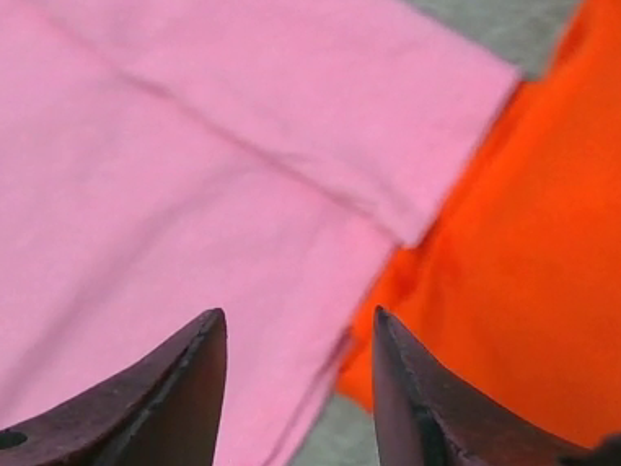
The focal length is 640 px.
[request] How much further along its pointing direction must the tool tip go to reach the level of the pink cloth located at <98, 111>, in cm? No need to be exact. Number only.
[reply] 14
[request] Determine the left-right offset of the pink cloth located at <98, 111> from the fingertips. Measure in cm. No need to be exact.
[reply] left: 9
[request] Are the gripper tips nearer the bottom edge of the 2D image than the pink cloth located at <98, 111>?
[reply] yes
